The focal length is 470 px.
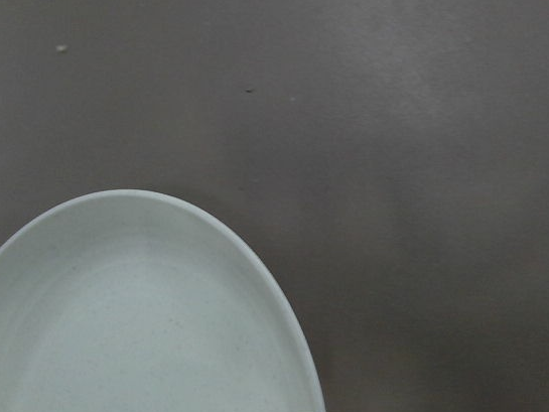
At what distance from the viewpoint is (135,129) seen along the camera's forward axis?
0.865ft

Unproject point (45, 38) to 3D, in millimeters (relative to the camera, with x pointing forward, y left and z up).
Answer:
(302, 149, 109)

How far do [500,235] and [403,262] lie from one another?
4.2 centimetres

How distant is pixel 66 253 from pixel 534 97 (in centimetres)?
22.8

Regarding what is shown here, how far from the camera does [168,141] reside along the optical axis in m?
0.255

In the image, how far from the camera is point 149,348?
215mm

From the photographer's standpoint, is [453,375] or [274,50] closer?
[453,375]

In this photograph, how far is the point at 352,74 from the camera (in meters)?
0.233

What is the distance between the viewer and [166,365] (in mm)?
211

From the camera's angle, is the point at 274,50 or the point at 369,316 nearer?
the point at 369,316

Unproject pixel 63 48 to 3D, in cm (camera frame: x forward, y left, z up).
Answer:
(29.5, 13.4, 10.0)

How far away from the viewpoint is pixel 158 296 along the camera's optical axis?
0.713ft

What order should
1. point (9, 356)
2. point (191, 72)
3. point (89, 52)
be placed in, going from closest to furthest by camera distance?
point (9, 356) → point (191, 72) → point (89, 52)

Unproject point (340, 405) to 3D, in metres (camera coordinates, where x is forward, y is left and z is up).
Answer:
(0.198, -0.028, -0.084)

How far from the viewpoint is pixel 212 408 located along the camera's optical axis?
0.202 metres

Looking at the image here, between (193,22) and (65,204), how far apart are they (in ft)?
0.423

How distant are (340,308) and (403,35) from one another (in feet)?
0.451

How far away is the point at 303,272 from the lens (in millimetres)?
216

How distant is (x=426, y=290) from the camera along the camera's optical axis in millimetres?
199

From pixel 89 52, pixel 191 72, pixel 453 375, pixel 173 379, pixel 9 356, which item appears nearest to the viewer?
pixel 453 375

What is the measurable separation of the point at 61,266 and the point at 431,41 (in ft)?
0.689

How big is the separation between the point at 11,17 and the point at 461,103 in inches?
11.71
